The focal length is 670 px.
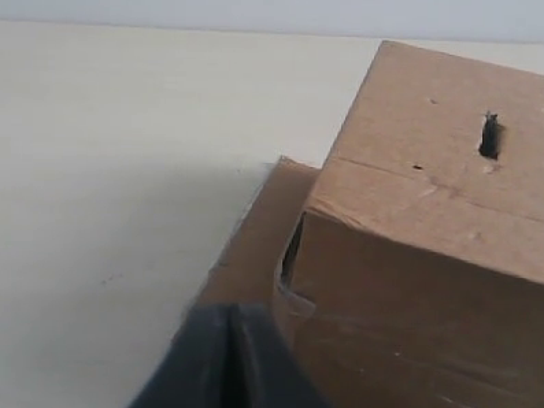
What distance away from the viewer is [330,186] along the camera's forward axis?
0.916 ft

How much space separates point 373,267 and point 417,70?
6.45 inches

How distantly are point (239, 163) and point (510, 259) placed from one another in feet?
0.845

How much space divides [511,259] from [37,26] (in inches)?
20.81

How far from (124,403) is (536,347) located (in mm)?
178

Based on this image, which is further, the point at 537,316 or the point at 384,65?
the point at 384,65

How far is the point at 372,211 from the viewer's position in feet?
0.880

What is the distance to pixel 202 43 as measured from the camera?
645 mm

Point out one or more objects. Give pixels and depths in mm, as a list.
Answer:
- box (477,300): 257 mm

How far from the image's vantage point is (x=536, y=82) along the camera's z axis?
391 mm

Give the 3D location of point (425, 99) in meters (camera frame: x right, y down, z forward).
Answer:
(0.080, -0.055, 0.357)

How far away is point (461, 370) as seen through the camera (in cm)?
27.8

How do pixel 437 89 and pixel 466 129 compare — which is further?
pixel 437 89

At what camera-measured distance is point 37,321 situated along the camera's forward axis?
13.61 inches

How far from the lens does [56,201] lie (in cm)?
42.4

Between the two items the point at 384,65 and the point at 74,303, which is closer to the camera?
the point at 74,303

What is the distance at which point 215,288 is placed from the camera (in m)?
0.374

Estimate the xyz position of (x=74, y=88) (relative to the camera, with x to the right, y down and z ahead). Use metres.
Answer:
(-0.164, -0.096, 0.547)
